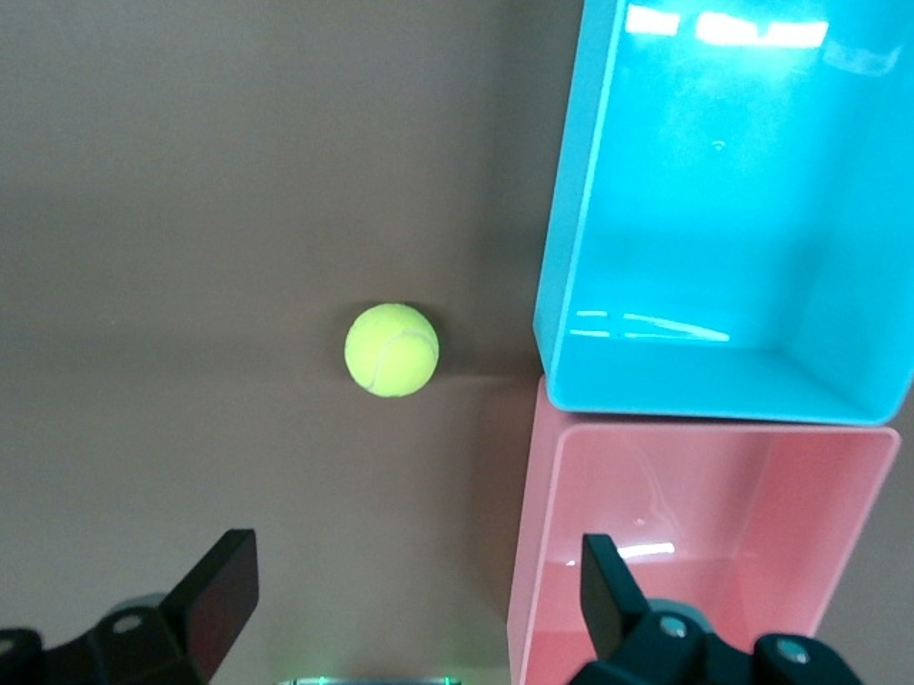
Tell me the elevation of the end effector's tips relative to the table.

Approximately 267 mm

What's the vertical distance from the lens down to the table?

Approximately 395 mm

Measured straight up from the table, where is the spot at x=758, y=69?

Approximately 0 mm

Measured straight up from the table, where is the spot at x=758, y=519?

Approximately 16 mm

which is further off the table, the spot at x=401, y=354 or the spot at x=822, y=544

The spot at x=822, y=544

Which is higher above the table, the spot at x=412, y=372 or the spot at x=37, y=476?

The spot at x=412, y=372

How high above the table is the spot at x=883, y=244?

Approximately 46 mm

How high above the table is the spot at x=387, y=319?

Approximately 35 mm

